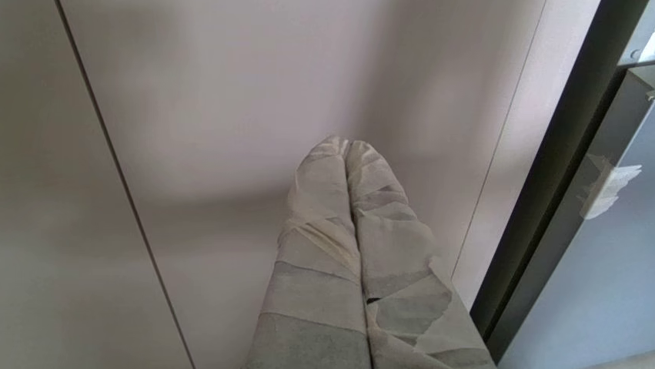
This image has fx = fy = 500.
Looking at the point at (179, 196) and the point at (179, 101), what sits nearer the lens is the point at (179, 101).
The point at (652, 25) has a depth from the camera of 22.5 inches.
The estimated depth of the point at (576, 179) from the camera is 27.4 inches.
